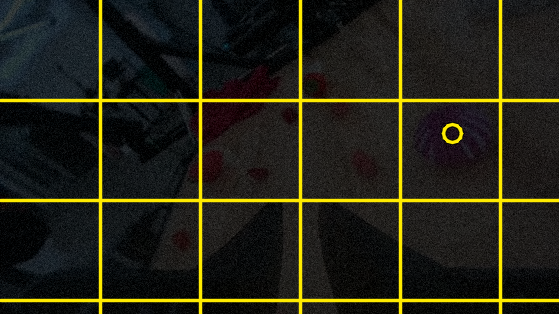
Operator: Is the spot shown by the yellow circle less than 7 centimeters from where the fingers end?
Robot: No
